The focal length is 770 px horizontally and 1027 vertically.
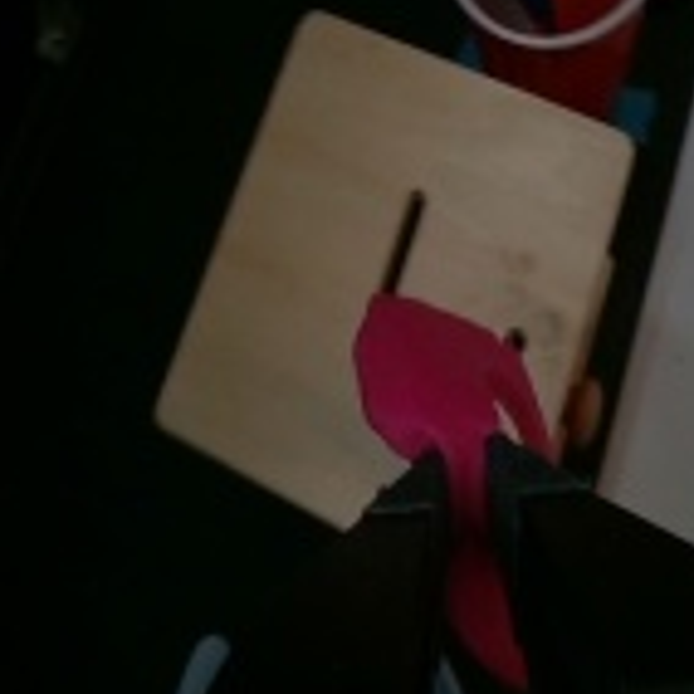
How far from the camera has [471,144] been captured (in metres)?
0.315

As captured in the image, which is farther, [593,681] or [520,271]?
[520,271]

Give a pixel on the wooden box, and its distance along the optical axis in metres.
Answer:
(339, 241), 0.321 metres

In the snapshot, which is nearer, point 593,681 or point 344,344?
point 593,681

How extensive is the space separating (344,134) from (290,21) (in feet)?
0.678

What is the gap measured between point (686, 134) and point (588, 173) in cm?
16.3

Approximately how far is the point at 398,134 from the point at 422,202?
0.025 metres

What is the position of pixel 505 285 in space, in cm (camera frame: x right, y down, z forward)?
(6.3, -1.8, 29.8)

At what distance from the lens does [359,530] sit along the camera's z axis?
108mm

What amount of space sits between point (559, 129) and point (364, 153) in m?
0.082

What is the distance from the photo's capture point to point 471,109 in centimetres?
31.8

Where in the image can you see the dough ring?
(432, 388)

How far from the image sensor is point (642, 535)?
0.095 meters

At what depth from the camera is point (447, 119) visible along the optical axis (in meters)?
0.320

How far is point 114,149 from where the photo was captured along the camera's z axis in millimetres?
524

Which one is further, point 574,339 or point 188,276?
point 188,276

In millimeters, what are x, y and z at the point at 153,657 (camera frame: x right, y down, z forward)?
(-102, 125, 425)

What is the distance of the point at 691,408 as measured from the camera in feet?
1.249

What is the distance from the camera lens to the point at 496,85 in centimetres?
31.8
